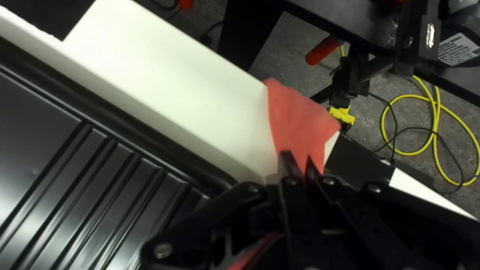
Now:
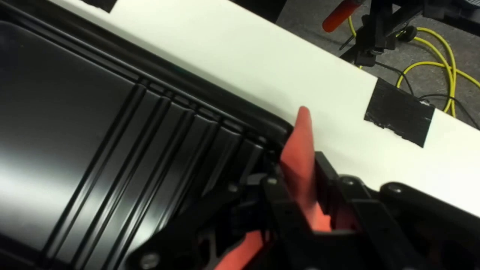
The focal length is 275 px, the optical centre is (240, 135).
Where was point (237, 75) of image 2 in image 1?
[193, 118]
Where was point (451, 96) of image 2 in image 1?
[434, 130]
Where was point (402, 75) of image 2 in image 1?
[388, 106]
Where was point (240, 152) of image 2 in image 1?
[187, 200]
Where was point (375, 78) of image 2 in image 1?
[337, 132]
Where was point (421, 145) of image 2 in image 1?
hidden
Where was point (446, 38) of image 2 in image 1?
hidden
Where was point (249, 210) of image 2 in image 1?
on the gripper
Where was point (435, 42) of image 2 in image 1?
hidden
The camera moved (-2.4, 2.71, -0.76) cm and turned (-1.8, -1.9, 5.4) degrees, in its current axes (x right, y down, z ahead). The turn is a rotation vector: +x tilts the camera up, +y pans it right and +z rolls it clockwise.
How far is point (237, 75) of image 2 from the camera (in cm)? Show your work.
Match in image 1: (193, 118)
Lens distortion: small
With the camera's turn undone = (193, 118) rotated by (1.8, 1.9, -5.4) degrees = (200, 113)
Disparity in y = 113 - 75 = 38 px
Pixels from centre = 113 - 135 = -22 px
Depth = (focal length × move down - pixels from centre × move ahead) / disparity = (275 × 2.71 - (-22) × (-0.76)) / 38 = (745.25 - 16.72) / 38 = 728.53 / 38 = 19.2 cm
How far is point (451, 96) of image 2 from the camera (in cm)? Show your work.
Match in image 1: (434, 130)
Lens distortion: small
With the camera's turn undone = (434, 130) rotated by (1.8, 1.9, -5.4) degrees = (447, 102)
Disparity in y = 102 - 96 = 6 px, too small to triangulate
Depth by eye ≈ 110.2 cm
